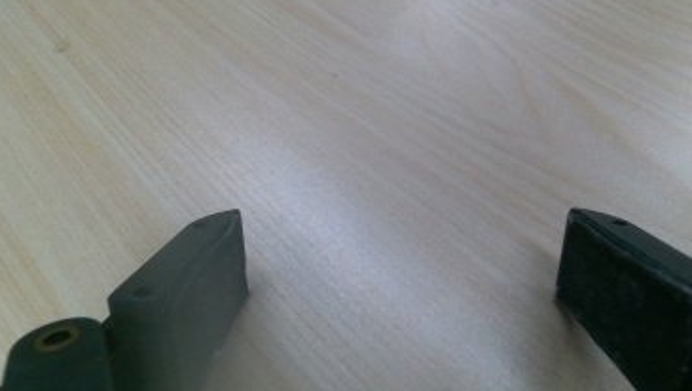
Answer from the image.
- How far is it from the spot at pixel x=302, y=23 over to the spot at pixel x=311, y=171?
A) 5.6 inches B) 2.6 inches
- B
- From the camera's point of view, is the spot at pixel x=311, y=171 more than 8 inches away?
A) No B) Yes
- A
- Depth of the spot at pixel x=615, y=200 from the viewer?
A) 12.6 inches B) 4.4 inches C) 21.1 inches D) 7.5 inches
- B
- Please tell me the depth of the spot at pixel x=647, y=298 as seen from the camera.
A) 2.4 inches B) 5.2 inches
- A
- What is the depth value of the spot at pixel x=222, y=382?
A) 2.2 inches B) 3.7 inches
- B
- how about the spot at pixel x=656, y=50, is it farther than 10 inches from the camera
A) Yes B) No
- B
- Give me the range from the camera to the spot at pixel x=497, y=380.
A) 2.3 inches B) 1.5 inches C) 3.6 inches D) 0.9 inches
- C
